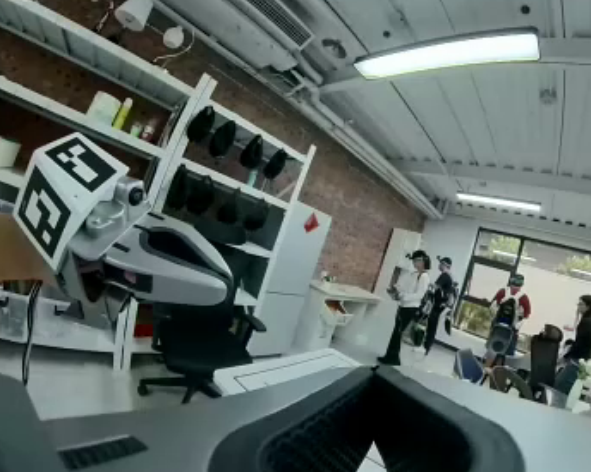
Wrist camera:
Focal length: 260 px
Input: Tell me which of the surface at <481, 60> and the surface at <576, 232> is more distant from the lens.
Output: The surface at <576, 232>
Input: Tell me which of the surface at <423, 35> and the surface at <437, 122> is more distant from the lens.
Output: The surface at <437, 122>
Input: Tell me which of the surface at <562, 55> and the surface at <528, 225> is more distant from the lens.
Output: The surface at <528, 225>
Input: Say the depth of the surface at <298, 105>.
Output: 2.63 m
